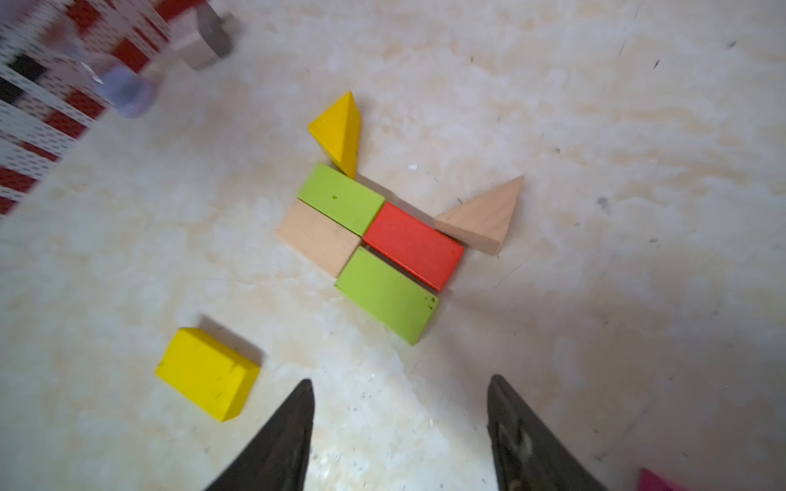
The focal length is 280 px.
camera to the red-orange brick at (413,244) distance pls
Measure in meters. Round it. 0.17 m
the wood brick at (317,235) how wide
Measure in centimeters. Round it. 3 cm
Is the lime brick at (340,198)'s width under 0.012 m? no
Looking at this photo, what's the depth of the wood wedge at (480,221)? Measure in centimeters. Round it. 15 cm
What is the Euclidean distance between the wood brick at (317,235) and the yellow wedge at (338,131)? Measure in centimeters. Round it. 7 cm
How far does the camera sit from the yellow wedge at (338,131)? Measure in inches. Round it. 8 in
